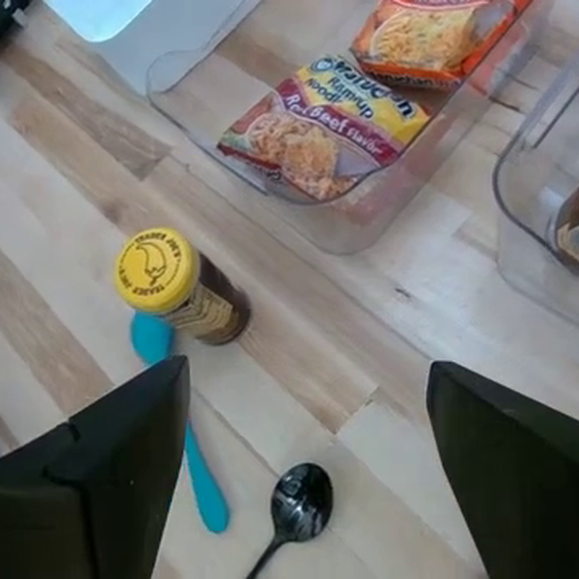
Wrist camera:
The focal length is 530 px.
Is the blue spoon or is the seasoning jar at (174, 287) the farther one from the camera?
the blue spoon
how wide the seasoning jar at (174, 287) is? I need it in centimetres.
4.3 centimeters
